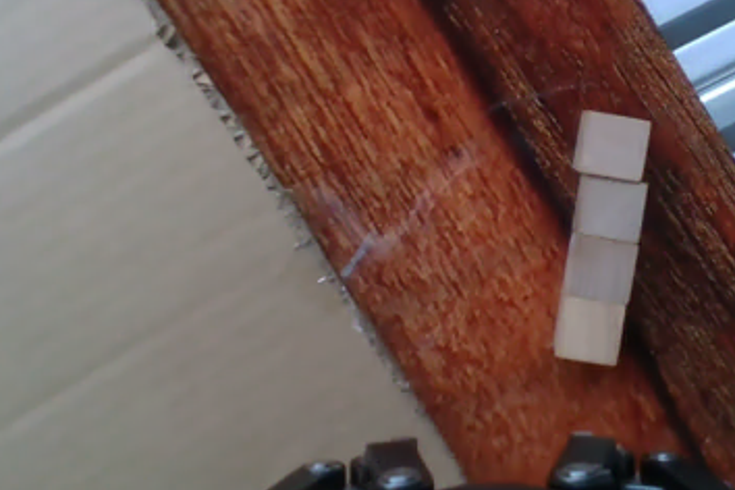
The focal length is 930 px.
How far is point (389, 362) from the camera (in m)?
0.308
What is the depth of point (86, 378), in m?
0.302
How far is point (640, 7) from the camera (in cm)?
30.9
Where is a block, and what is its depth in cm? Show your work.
Pixel: (613, 135)
Edges: (578, 141), (646, 152)
Apparent size = √((646 - 578)² + (152 - 141)²) = 69 px
True size ≈ 2.1 cm
Depth = focal length · true size / apparent size = 930 · 2.1 / 69 = 28.3 cm
